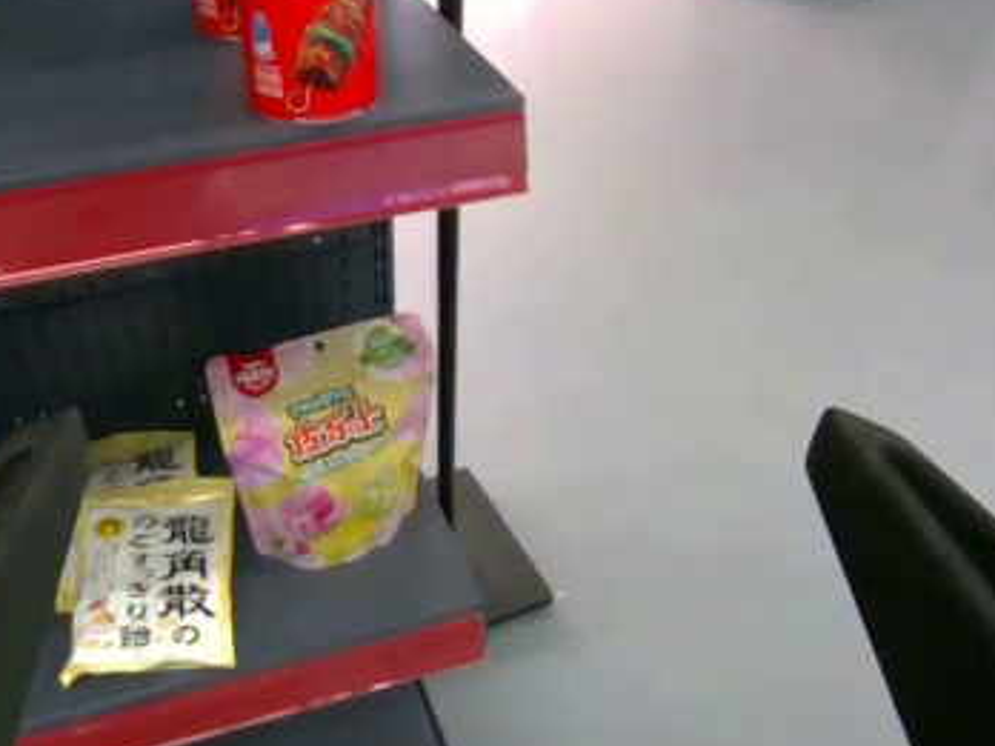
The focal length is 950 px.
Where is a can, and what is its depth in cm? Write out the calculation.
Position in the image: (307, 15)
Edge pixels: (244, 41), (378, 41)
Size in the image = 378 − 244 = 134 px
Physical size ≈ 6.3 cm
Depth = focal length × physical size / size in the image = 950 × 6.3 / 134 = 44.7 cm
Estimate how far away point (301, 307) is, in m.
0.903
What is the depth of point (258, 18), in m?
0.430
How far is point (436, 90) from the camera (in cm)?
48.1
